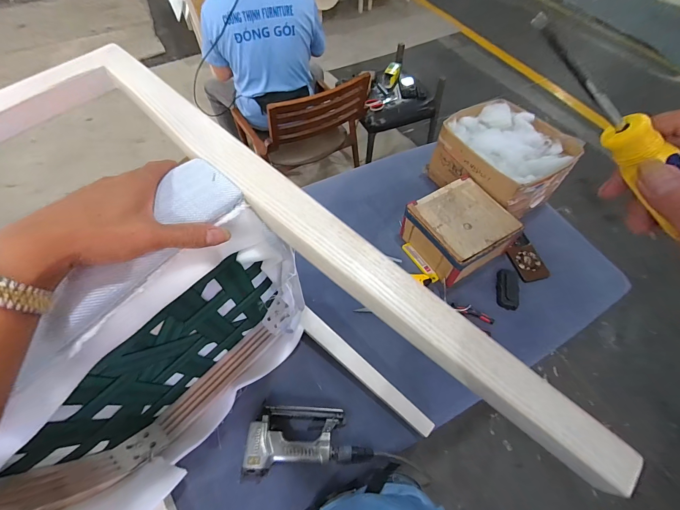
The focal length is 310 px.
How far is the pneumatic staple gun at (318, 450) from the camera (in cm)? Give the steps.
Opposite edges: (241, 469), (371, 449)
Physical size ≈ 27.2 cm
Size in pixels = sqrt((371 - 241)^2 + (469 - 449)^2) = 132 px
Distance = focal length * physical size / size in pixels = 310 * 27.2 / 132 = 63.9 cm
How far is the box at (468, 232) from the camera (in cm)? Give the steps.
Opposite edges: (417, 199), (486, 263)
Physical size ≈ 25.0 cm
Size in pixels = sqrt((486 - 417)^2 + (263 - 199)^2) = 94 px
Distance = focal length * physical size / size in pixels = 310 * 25.0 / 94 = 82.4 cm
